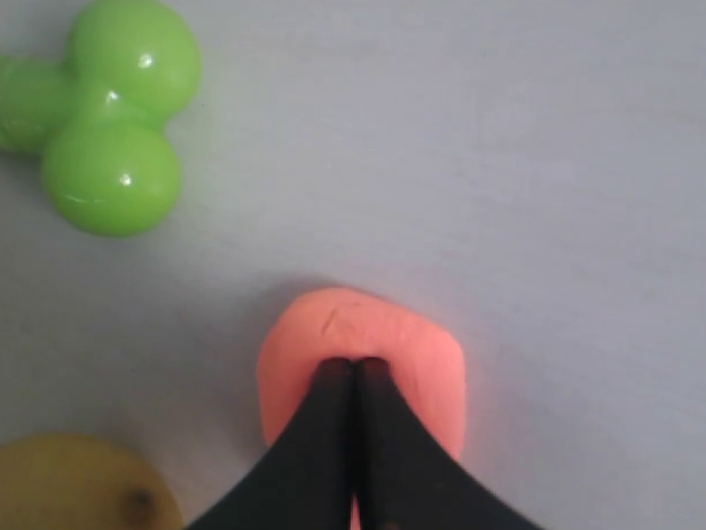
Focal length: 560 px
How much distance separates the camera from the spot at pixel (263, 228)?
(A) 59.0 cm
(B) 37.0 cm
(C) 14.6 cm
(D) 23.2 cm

C

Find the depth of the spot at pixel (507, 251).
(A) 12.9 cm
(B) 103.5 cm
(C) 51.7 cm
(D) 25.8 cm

A

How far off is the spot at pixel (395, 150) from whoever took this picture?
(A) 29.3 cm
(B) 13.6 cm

B

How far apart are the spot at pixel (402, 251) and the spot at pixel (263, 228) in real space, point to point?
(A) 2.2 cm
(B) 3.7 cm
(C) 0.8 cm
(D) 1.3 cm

B

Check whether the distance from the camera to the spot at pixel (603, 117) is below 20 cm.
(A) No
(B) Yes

B

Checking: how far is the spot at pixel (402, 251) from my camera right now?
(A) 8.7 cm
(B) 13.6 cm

B

